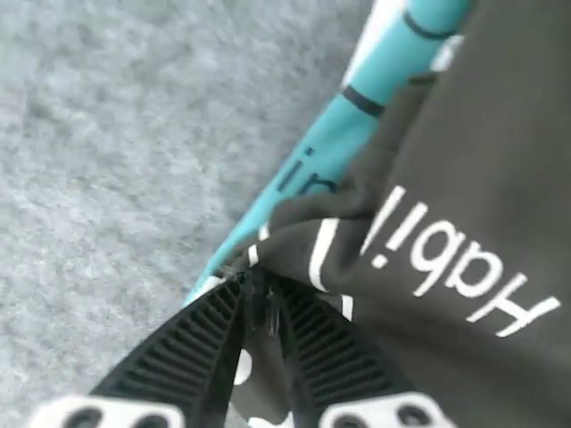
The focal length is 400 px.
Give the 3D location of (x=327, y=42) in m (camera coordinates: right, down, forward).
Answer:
(0.012, -0.059, 0.139)

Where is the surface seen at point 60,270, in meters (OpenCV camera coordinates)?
(-0.100, 0.024, 0.172)

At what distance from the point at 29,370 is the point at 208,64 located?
167mm

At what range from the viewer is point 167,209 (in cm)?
16.1

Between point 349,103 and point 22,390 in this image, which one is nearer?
point 349,103

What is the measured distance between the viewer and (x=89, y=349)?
7.35 inches

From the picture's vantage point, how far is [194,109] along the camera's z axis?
14.7 centimetres

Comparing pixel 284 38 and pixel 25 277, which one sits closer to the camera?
pixel 284 38

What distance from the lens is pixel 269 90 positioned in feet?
0.47

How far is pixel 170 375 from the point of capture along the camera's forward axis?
8.5cm

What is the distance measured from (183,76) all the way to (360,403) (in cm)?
12.0

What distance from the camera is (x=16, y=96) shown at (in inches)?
5.73

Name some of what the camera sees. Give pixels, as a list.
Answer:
- teal shirt [357,125]
- dark shirt [464,178]

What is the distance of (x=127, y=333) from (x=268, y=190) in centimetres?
10.5

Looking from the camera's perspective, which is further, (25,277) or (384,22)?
(25,277)

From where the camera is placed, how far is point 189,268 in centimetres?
17.1

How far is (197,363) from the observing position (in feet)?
0.29

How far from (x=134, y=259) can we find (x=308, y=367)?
0.355 feet
